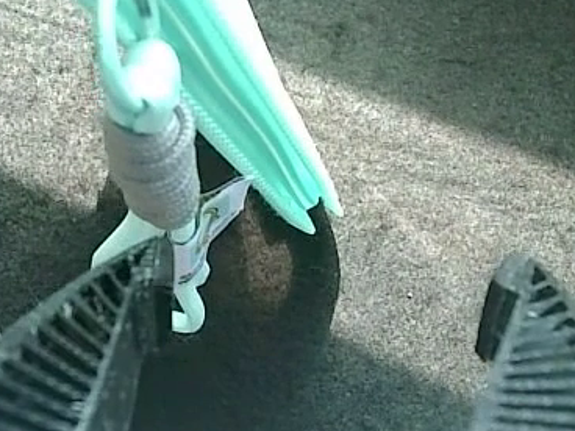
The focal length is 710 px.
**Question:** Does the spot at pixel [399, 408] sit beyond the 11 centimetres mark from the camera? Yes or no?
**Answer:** Yes.

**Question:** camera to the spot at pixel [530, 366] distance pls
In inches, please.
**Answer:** Roughly 4.1 inches.

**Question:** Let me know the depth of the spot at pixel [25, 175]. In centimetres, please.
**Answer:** Roughly 26.9 centimetres.

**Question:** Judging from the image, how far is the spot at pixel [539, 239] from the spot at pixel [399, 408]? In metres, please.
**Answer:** Roughly 0.082 metres.

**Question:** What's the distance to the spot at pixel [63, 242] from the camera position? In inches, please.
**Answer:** Roughly 10.4 inches.

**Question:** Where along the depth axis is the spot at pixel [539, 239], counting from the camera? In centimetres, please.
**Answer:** Roughly 27.9 centimetres.

